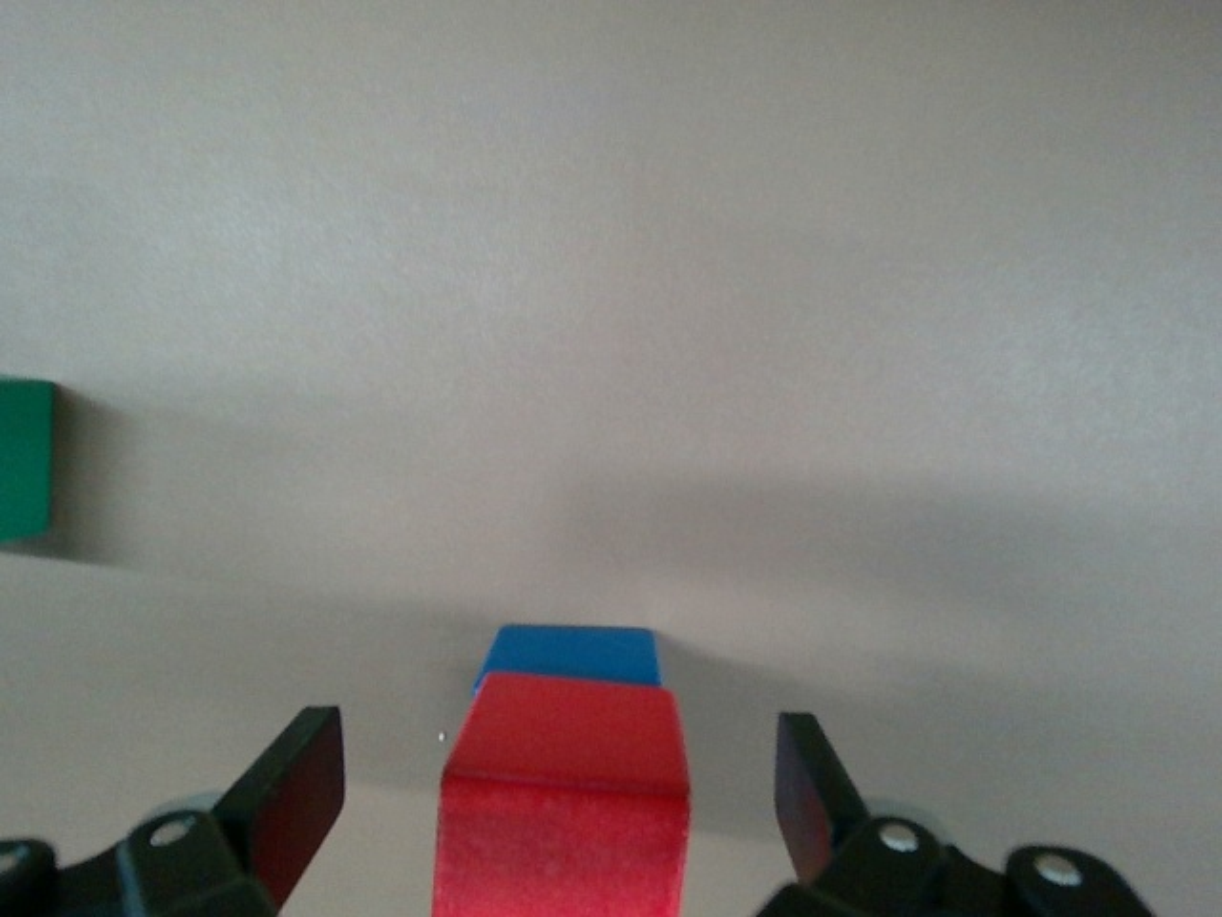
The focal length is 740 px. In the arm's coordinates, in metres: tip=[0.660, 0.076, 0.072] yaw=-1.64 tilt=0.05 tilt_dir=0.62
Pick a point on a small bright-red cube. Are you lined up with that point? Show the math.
Small bright-red cube: at (566, 801)
Spot straight below the gripper: (567, 730)
Offset right in the image ≈ 0.001 m
Offset up in the image ≈ -0.007 m
Image right, in the arm's axes = (cos(yaw), sin(yaw)) = (cos(-1.64), sin(-1.64)) = (-0.069, -0.998)
Image up, in the arm's axes = (-sin(yaw), cos(yaw)) = (0.998, -0.069)
Move = offset right × image right + offset up × image up = 0.001 × (-0.069, -0.998) + (-0.007) × (0.998, -0.069) = (-0.007, -0.001) m
Goal = tip + move = (0.660, 0.076) + (-0.007, -0.001) = (0.653, 0.075) m
Distance to move = √((-0.007)² + (-0.001)²) = 0.007 m
Lined up (within 0.02 m)? 0.007 < 0.02, so yes
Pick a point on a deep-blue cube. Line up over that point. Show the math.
Deep-blue cube: at (569, 656)
Spot straight below the gripper: (567, 730)
Offset right in the image ≈ -0.004 m
Offset up in the image ≈ -0.001 m
Image right, in the arm's axes = (cos(yaw), sin(yaw)) = (cos(-1.64), sin(-1.64)) = (-0.069, -0.998)
Image up, in the arm's axes = (-sin(yaw), cos(yaw)) = (0.998, -0.069)
Move = offset right × image right + offset up × image up = -0.004 × (-0.069, -0.998) + (-0.001) × (0.998, -0.069) = (-0.001, 0.004) m
Goal = tip + move = (0.660, 0.076) + (-0.001, 0.004) = (0.659, 0.080) m
Distance to move = √((-0.001)² + 0.004²) = 0.004 m
Lined up before the move (within 0.02 m)? 0.004 < 0.02, so yes
